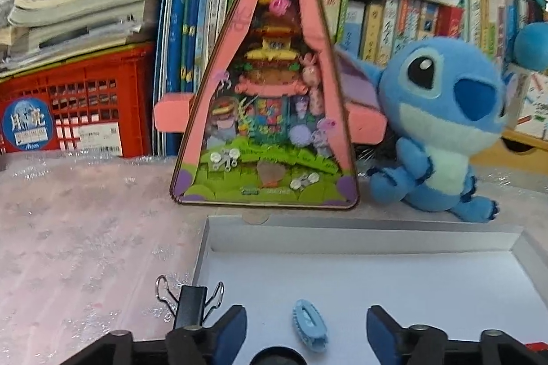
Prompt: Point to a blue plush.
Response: (441, 123)

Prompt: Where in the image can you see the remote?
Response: No remote in view, so I can't say.

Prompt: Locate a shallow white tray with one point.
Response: (356, 227)

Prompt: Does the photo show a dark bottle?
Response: No

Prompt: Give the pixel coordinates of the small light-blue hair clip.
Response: (309, 326)

